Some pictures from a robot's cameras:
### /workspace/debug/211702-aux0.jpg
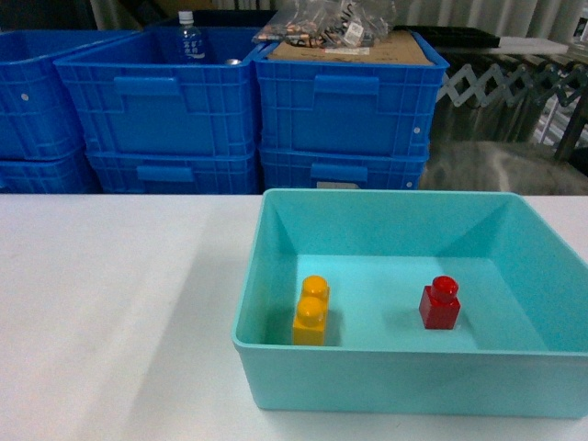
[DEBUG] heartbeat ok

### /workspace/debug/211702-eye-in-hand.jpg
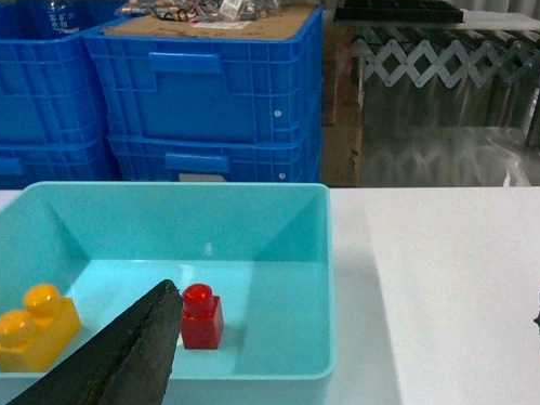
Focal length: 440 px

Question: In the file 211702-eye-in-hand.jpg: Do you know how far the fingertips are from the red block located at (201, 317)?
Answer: It's 30.1 cm.

